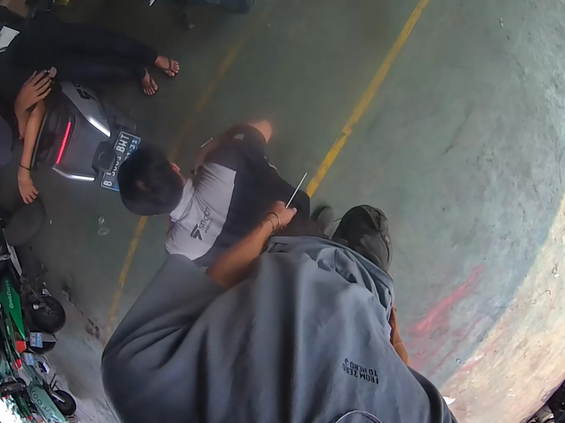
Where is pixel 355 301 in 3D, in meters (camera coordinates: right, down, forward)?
(0.111, 0.140, 0.381)

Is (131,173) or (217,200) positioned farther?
(217,200)

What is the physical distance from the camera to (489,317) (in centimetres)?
145.4

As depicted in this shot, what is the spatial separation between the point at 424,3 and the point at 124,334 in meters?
2.044

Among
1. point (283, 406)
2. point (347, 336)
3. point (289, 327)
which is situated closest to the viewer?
point (283, 406)

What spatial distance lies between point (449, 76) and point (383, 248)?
1316 millimetres

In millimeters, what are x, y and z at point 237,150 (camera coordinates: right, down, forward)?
(-151, -202, 853)

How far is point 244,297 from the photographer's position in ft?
0.909

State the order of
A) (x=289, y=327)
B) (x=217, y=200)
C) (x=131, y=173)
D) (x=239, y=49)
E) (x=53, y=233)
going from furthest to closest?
(x=53, y=233) → (x=239, y=49) → (x=217, y=200) → (x=131, y=173) → (x=289, y=327)

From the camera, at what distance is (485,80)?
121.1cm

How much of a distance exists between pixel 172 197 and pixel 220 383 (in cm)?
69.6

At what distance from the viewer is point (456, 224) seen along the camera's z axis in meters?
1.402

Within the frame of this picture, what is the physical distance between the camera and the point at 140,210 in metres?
0.708

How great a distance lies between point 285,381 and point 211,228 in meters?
0.711

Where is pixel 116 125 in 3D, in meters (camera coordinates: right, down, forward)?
(-0.834, -0.415, 1.073)

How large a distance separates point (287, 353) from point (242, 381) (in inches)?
1.94

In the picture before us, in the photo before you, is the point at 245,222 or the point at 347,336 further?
the point at 245,222

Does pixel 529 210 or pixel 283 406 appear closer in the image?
pixel 283 406

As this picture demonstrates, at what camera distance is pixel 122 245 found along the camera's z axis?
1.659 meters

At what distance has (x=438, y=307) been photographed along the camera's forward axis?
1490mm

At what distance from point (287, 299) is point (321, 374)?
0.326ft

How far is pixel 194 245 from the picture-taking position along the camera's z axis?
85.3cm

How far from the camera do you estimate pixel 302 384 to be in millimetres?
176
